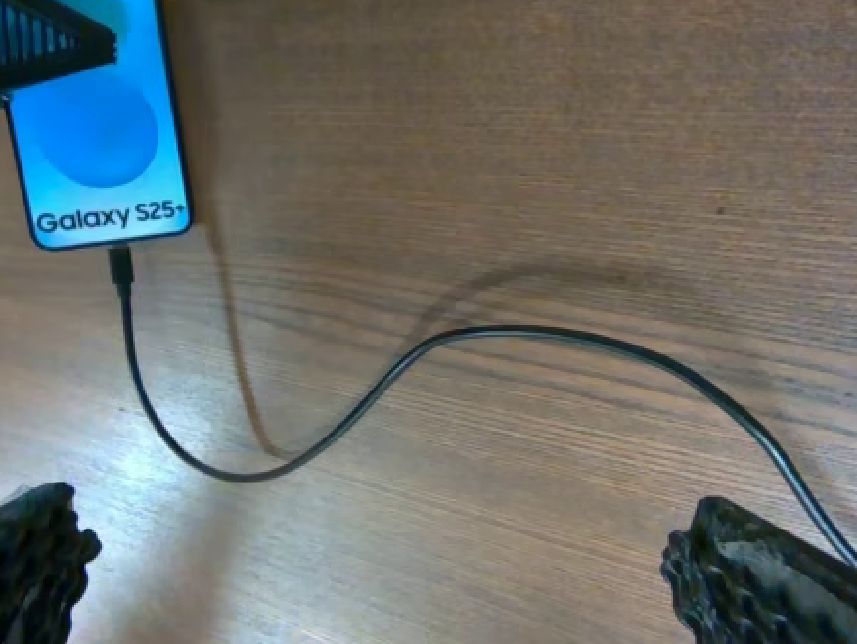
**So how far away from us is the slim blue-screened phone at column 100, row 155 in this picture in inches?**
Around 12.2 inches.

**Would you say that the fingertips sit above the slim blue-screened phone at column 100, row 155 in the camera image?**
No.

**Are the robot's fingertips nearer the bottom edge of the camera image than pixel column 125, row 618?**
No.

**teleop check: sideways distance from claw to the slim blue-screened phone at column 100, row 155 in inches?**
Left by 5.6 inches.

